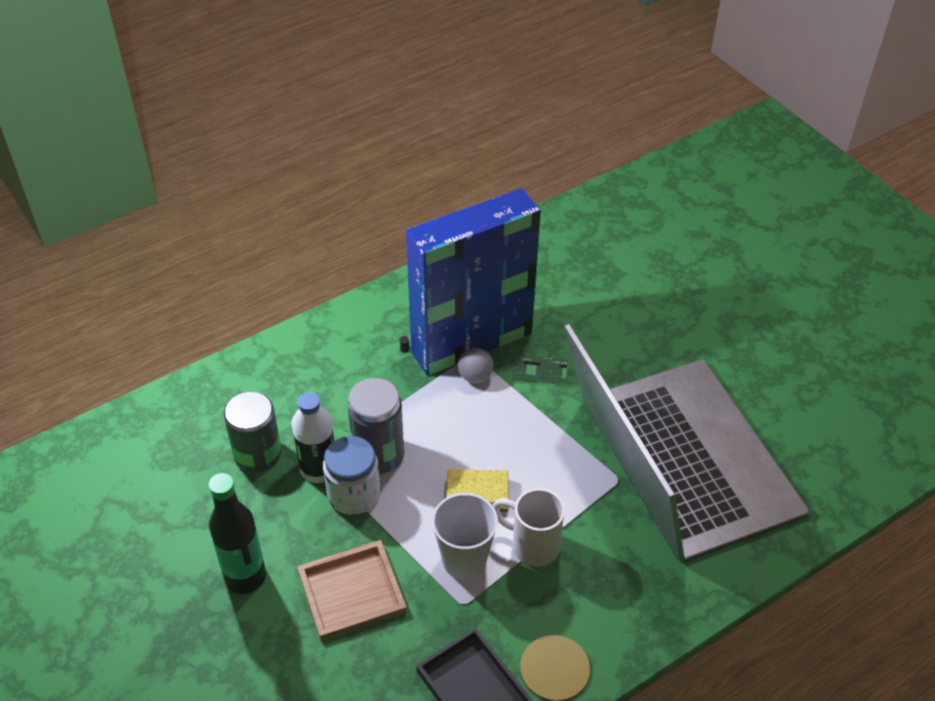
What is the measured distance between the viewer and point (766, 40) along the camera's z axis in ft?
11.67

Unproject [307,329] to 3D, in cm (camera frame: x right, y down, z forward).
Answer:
(-26.9, -3.5, 201.3)

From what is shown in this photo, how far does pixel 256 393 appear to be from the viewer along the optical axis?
1.78 m

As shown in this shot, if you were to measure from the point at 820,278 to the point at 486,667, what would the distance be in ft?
3.09

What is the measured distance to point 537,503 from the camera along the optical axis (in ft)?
5.62

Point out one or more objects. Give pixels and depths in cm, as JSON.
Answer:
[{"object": "card", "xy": [540, 369], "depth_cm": 195.9}, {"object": "sponge", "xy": [479, 484], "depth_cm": 177.9}]

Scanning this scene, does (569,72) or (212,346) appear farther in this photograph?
(569,72)

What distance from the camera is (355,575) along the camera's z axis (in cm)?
170.5

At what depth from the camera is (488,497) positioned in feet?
5.79

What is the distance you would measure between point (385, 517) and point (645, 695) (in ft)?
2.96

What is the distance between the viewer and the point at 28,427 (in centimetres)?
281.5

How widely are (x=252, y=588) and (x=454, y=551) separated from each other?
296 mm

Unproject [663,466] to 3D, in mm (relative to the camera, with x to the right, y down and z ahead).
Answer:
(298, 177, 1821)

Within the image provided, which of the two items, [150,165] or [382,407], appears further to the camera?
[150,165]

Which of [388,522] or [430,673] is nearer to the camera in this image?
[430,673]

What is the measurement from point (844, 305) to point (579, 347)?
59.4 centimetres

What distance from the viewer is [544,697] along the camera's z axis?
62.46 inches

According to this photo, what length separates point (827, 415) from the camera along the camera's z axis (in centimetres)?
190.3
